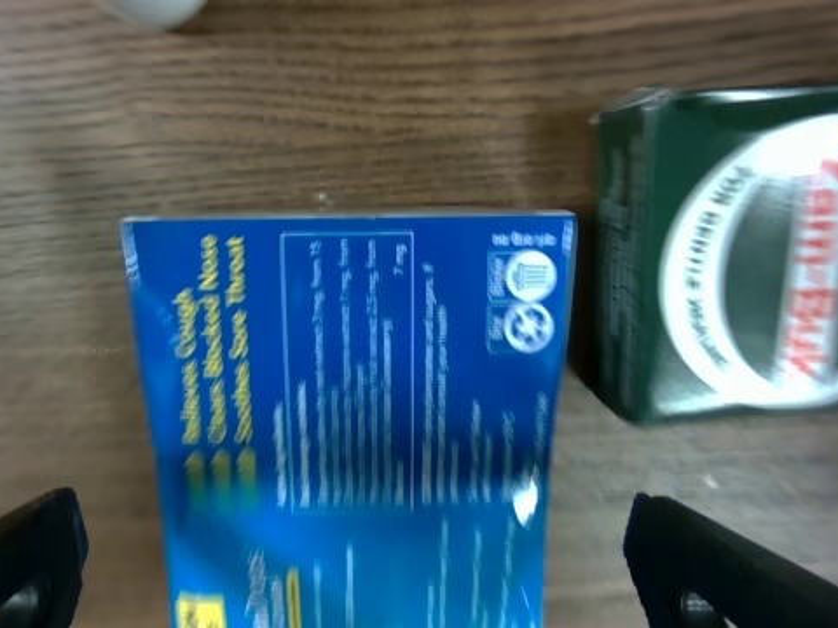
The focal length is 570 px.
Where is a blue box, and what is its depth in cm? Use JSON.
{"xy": [350, 339], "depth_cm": 9.8}
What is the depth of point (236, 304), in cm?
9.7
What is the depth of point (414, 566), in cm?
10.8
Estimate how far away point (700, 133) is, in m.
0.10
